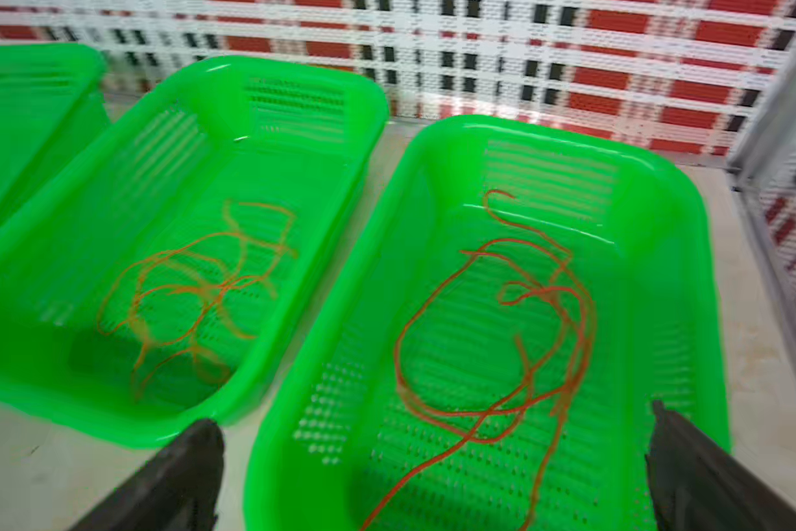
Query: longest dimension the green basket at <250, 132>
Result: 38.6 cm
